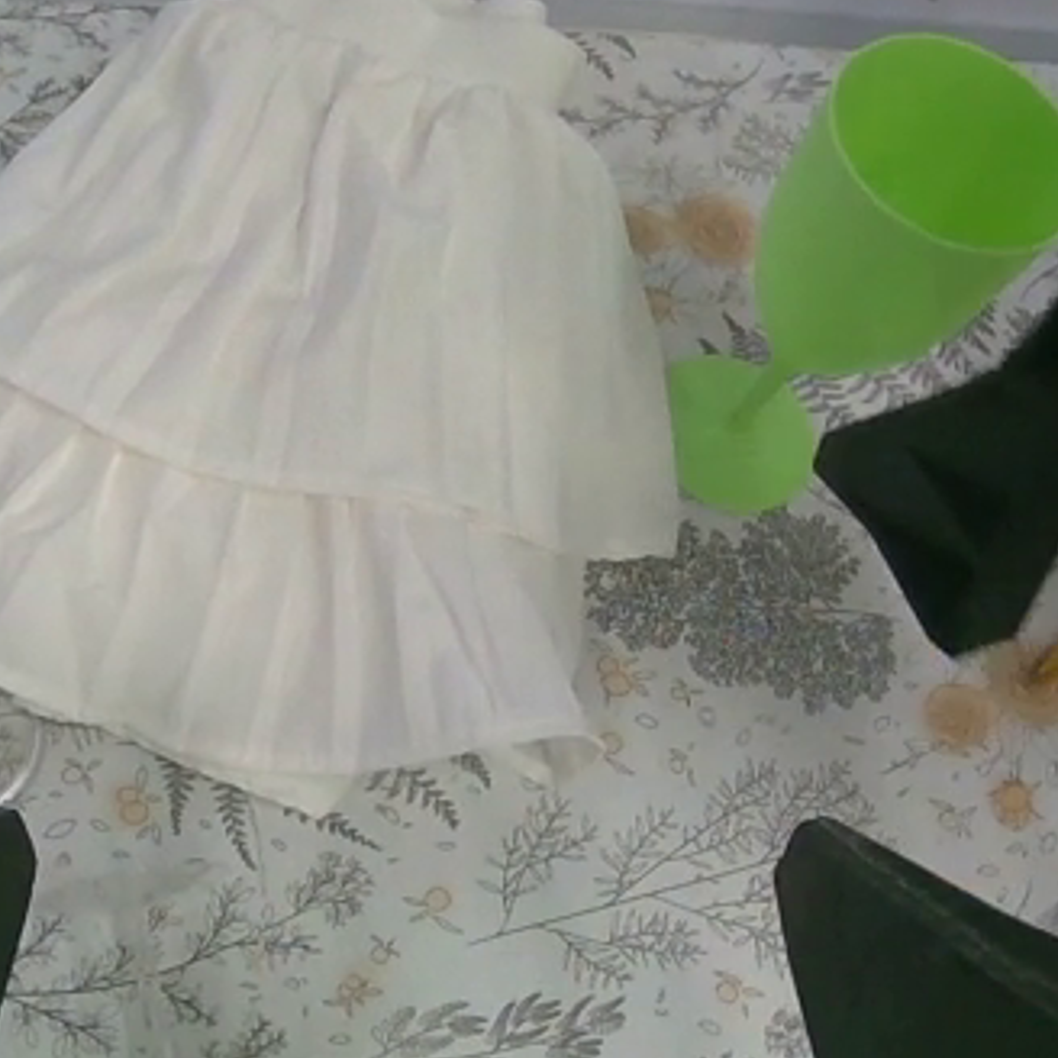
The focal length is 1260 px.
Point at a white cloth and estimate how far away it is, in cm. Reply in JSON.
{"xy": [288, 346], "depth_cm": 43.5}
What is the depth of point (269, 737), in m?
0.414
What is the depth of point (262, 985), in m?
0.408
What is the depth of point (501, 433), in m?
0.449
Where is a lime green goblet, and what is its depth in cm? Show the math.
Pixel: (933, 179)
Endpoints: (771, 197), (924, 350)
Size in the image = sqrt((924 - 771)^2 + (350 - 197)^2) = 216 px
Actual size ≈ 6.8 cm
Depth = focal length * actual size / size in the image = 1260 * 6.8 / 216 = 39.7 cm
